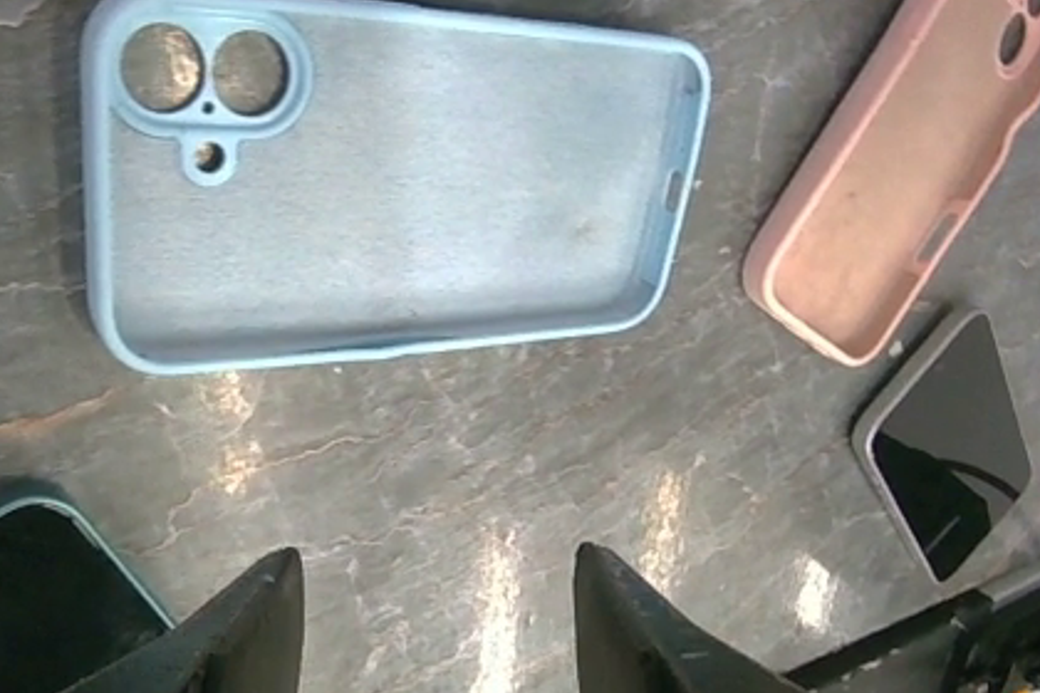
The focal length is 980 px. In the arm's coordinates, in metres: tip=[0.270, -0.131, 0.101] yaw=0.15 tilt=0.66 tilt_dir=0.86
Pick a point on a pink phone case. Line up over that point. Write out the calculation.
Pink phone case: at (974, 48)
Going straight down, the gripper lands at: (237, 371)
Error right in the picture ~ 0.252 m
Error up in the picture ~ 0.058 m
Picture right, in the arm's axes = (cos(yaw), sin(yaw)) = (cos(0.15), sin(0.15)) = (0.989, 0.149)
Picture up, in the arm's axes = (-sin(yaw), cos(yaw)) = (-0.149, 0.989)
Move = error right * picture right + error up * picture up = 0.252 * (0.989, 0.149) + 0.058 * (-0.149, 0.989) = (0.241, 0.095) m
Goal = tip + move = (0.270, -0.131) + (0.241, 0.095) = (0.511, -0.036) m
Length of the move = sqrt(0.241**2 + 0.095**2) = 0.259 m
Already lined up (within 0.02 m)? 0.259 >= 0.02, so no
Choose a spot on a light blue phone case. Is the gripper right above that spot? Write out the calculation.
Light blue phone case: at (459, 179)
Going straight down, the gripper lands at: (237, 371)
Error right in the picture ~ 0.060 m
Error up in the picture ~ 0.036 m
Picture right, in the arm's axes = (cos(yaw), sin(yaw)) = (cos(0.15), sin(0.15)) = (0.989, 0.149)
Picture up, in the arm's axes = (-sin(yaw), cos(yaw)) = (-0.149, 0.989)
Move = error right * picture right + error up * picture up = 0.060 * (0.989, 0.149) + 0.036 * (-0.149, 0.989) = (0.054, 0.045) m
Goal = tip + move = (0.270, -0.131) + (0.054, 0.045) = (0.324, -0.086) m
Length of the move = sqrt(0.054**2 + 0.045**2) = 0.070 m
Lined up (within 0.02 m)? 0.070 >= 0.02, so no
